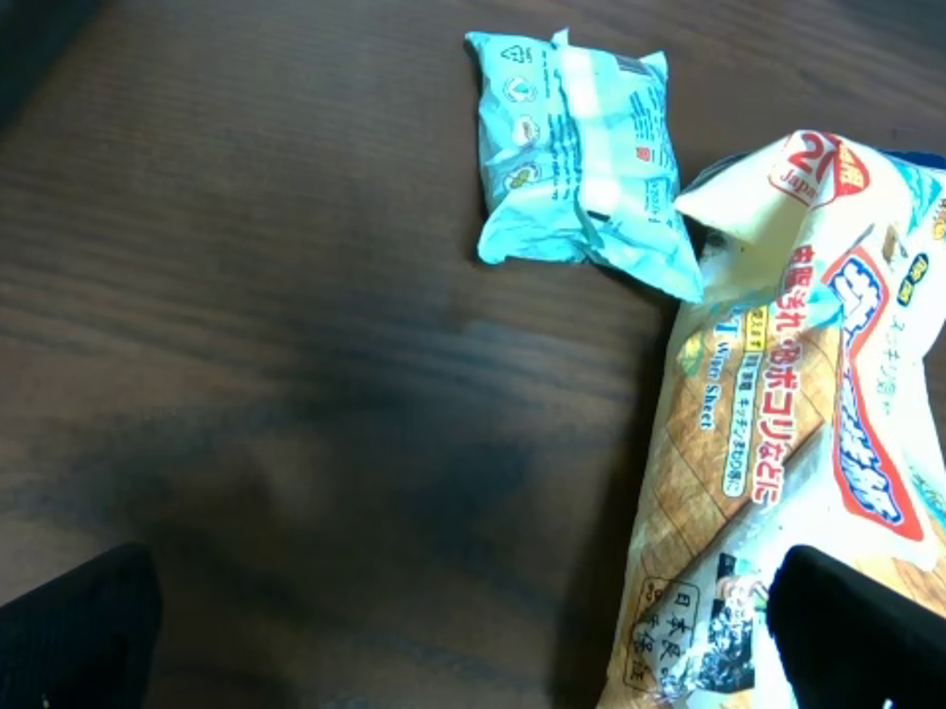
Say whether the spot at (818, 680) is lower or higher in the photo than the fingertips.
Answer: lower
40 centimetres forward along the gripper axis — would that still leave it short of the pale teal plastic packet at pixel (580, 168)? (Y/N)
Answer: N
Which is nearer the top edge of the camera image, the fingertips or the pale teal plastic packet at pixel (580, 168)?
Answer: the pale teal plastic packet at pixel (580, 168)
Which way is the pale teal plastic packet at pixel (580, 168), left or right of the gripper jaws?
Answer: right
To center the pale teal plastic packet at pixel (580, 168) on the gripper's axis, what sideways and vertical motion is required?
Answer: right by 4.2 centimetres; up by 3.3 centimetres
